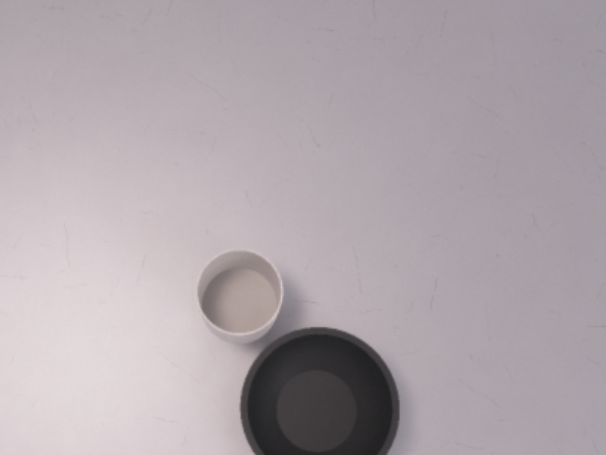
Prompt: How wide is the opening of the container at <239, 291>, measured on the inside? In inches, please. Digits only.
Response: 2.1

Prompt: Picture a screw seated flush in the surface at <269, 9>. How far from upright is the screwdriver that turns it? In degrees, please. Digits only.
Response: 0

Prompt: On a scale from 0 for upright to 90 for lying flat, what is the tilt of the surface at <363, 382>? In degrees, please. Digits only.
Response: 44

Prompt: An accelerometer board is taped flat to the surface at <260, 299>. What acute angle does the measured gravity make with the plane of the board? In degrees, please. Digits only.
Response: 90

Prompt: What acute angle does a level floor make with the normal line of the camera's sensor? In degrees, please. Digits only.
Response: 76

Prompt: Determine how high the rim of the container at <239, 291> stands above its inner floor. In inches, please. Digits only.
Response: 2.0

